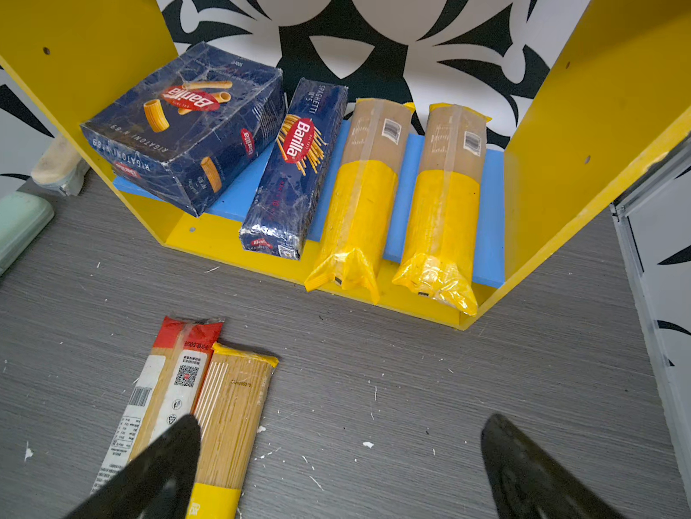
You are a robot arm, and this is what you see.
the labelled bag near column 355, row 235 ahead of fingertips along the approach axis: 8 inches.
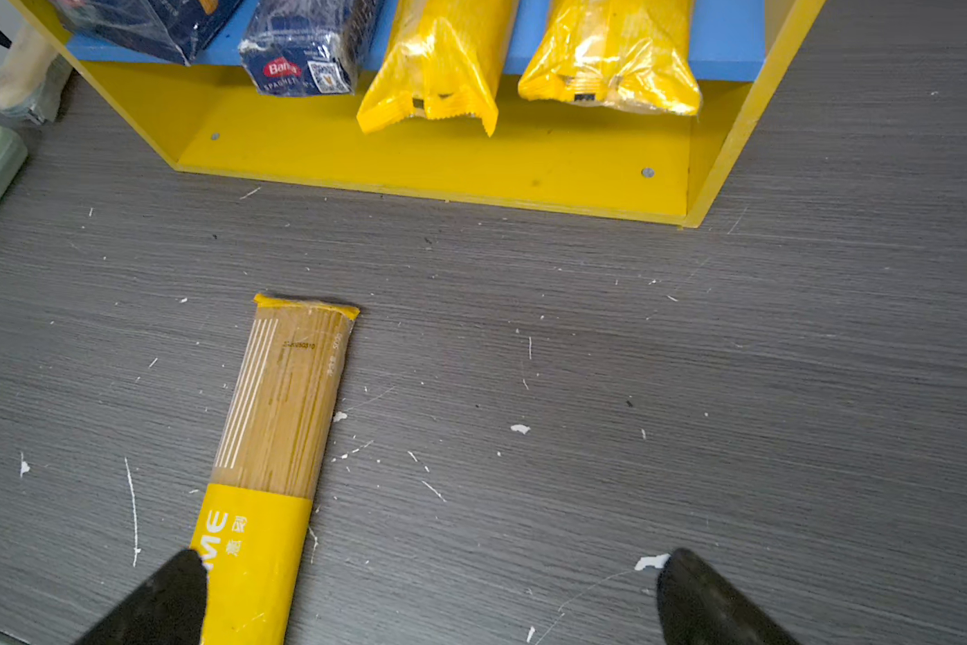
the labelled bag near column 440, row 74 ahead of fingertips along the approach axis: 8 inches.
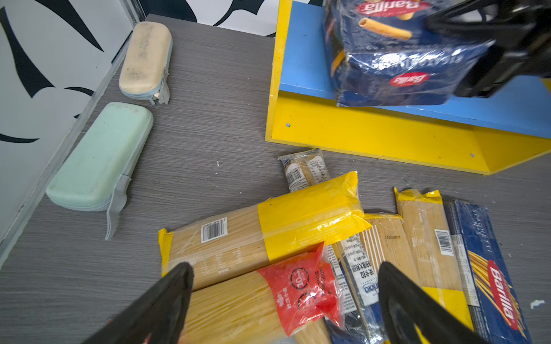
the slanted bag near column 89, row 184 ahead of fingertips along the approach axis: 7 inches.
